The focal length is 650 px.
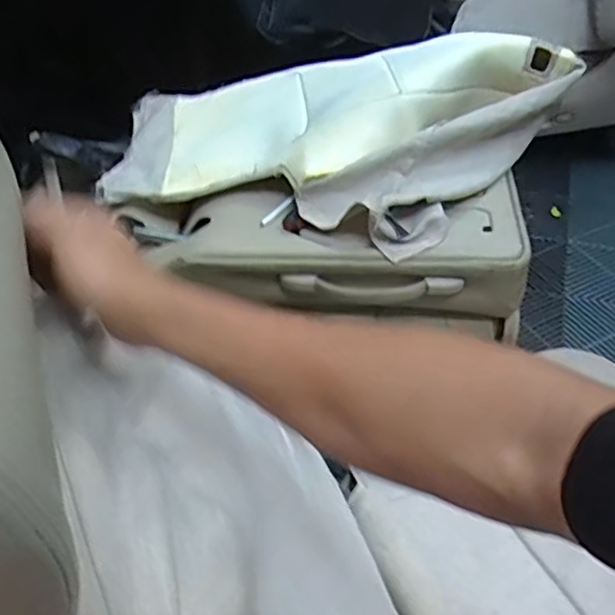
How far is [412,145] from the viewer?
920 millimetres

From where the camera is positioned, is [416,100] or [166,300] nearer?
[166,300]

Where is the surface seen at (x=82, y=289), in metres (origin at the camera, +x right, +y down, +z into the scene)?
(-0.132, -0.010, 0.381)

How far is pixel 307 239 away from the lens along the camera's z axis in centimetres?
90.0

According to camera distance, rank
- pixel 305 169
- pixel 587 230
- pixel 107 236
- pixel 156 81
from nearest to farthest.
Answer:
1. pixel 107 236
2. pixel 305 169
3. pixel 587 230
4. pixel 156 81

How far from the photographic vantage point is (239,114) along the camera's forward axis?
1130 mm

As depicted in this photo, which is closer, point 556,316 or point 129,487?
point 129,487

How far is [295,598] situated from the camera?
18.87 inches

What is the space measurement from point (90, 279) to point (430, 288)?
586 millimetres

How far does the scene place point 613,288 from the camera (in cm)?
138.5

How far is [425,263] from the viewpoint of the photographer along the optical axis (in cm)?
88.2

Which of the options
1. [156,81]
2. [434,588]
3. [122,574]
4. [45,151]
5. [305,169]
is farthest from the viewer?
[156,81]

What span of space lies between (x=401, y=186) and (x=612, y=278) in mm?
722

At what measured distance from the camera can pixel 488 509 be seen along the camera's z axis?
0.326m

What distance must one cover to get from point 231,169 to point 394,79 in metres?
0.278

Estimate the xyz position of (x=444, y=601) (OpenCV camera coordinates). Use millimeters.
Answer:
(167, 360, 794)

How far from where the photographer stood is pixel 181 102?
3.958 ft

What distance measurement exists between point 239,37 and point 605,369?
1346 millimetres

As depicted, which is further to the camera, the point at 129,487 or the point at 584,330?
the point at 584,330

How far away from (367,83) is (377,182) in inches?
7.79

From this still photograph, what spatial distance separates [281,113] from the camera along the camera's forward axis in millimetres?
1094

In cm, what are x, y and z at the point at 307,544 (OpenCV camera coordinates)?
(0.0, 21.5, 58.9)

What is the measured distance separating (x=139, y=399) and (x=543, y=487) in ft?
0.941
